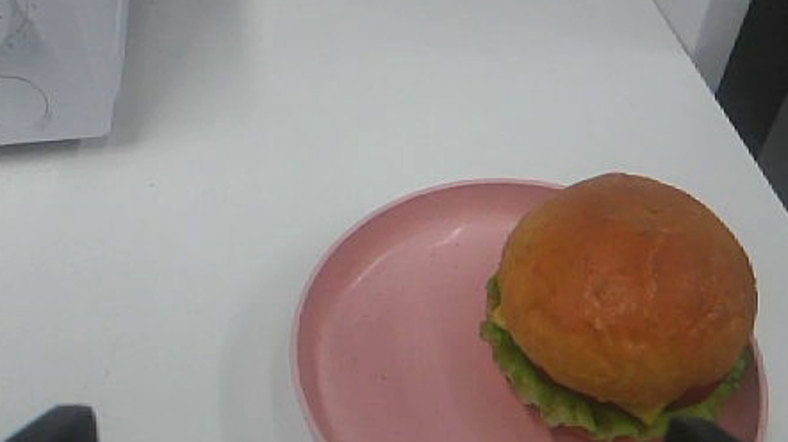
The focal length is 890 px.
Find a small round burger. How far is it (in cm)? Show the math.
Pixel: (621, 302)
Endpoints: (487, 290), (752, 325)
Apparent size = √((752 − 487)² + (325 − 290)²) = 267 px
Actual size ≈ 10.2 cm
Distance = focal length × actual size ÷ apparent size = 890 × 10.2 ÷ 267 = 34.0 cm
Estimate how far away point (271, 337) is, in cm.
41.3
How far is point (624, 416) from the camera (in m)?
0.347
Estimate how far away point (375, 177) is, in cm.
48.6
